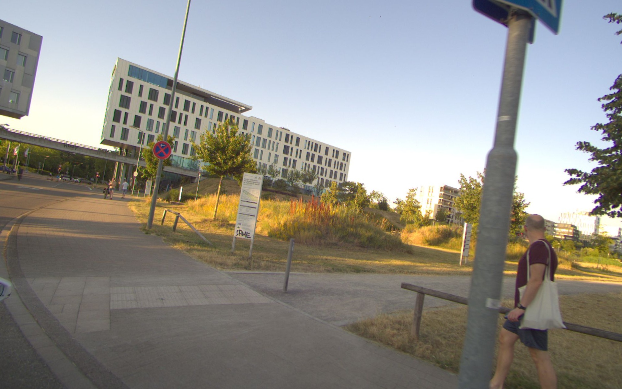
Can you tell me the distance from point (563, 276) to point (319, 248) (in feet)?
35.6

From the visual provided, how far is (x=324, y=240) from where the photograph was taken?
46.5 ft

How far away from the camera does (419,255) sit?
18.1 meters

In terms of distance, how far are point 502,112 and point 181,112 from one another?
87546 mm

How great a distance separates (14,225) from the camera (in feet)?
27.9

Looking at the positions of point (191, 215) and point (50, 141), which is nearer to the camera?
point (191, 215)

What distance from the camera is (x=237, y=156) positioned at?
1645 cm

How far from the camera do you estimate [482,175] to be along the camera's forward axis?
22955 millimetres

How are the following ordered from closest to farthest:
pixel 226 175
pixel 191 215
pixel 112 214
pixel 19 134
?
pixel 112 214, pixel 226 175, pixel 191 215, pixel 19 134

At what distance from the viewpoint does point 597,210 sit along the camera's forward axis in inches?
200

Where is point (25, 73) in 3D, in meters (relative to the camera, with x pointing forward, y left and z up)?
(64.65, 58.04, 25.18)

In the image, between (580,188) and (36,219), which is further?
(36,219)

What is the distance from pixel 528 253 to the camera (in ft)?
9.75

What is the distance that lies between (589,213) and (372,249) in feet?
33.7

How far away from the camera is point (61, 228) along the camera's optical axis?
8198mm

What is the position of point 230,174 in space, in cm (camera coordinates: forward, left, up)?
(1713, 438, 150)

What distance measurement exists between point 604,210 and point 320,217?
448 inches

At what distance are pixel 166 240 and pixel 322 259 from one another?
4.66m

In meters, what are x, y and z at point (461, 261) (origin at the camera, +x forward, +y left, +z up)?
(18.51, -8.61, -3.25)

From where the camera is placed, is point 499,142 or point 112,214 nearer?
point 499,142

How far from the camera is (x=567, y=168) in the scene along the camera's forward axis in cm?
605

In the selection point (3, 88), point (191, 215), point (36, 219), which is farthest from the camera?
point (3, 88)

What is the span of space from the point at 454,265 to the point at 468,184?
1063 cm
